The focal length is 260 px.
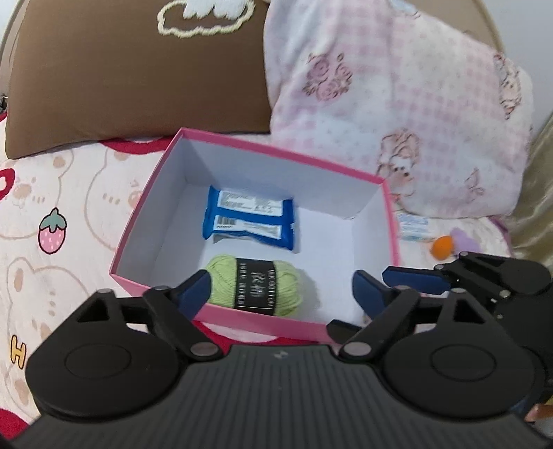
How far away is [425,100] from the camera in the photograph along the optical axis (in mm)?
343

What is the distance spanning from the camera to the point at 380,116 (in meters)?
0.347

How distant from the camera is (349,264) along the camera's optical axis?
0.376 meters

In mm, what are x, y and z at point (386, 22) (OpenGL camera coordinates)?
(165, 300, -275)

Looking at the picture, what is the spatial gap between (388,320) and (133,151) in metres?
0.456

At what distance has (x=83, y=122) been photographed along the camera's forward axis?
0.340 m

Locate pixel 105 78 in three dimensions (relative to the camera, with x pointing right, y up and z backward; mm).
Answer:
(-282, 234, -307)

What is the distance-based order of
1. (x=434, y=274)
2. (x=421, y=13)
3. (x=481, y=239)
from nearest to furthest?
(x=434, y=274)
(x=421, y=13)
(x=481, y=239)

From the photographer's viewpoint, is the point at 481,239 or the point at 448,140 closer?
the point at 448,140

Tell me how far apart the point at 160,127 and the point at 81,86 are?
174mm

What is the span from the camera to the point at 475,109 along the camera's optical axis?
343 mm

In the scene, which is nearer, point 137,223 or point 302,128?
point 137,223

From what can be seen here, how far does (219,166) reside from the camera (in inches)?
13.81

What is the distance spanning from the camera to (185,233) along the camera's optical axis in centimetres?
34.6

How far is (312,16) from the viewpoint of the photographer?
27.3 cm

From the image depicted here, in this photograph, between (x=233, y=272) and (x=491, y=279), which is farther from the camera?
(x=233, y=272)

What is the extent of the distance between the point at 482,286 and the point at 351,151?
281 mm

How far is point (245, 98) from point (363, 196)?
0.237 metres

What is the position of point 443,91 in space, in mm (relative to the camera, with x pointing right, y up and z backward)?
(285, 222, -333)

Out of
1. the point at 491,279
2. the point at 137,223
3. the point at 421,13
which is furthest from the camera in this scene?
the point at 421,13

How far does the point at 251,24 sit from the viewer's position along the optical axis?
0.300 meters

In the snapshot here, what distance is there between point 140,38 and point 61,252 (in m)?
0.347

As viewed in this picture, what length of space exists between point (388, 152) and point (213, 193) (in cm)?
27.5
